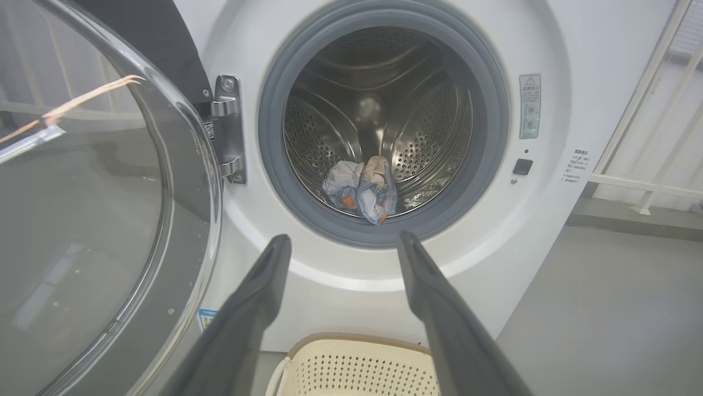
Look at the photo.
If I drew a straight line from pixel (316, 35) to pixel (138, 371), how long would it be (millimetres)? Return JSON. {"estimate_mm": 350}
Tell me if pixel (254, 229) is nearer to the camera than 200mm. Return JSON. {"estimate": false}
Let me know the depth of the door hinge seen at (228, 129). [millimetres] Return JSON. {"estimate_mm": 328}
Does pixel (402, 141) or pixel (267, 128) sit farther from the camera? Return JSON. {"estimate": "pixel (402, 141)"}
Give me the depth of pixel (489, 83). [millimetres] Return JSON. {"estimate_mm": 315}
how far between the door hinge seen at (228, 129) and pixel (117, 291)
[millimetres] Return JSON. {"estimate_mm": 201}
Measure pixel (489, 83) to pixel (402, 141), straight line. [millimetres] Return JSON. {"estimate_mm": 363}
